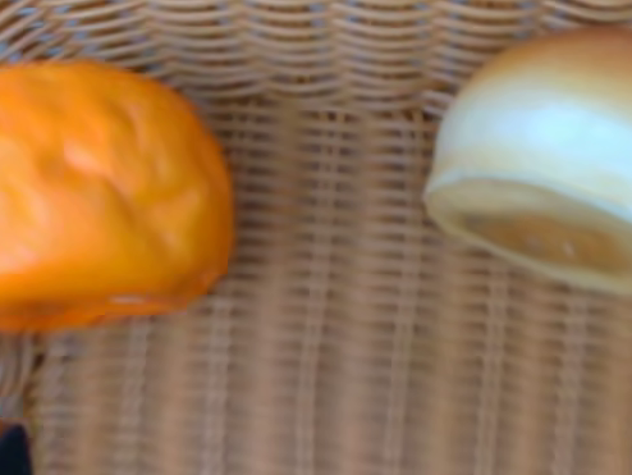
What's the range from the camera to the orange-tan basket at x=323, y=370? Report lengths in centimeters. Around 22 cm.
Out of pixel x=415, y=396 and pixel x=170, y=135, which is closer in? Pixel x=170, y=135.
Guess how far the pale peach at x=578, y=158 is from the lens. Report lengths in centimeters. Around 16 cm.
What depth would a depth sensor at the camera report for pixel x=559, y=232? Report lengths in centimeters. Around 18 cm.
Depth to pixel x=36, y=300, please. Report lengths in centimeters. Around 17 cm.
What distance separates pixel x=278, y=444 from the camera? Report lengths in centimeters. Around 22 cm.
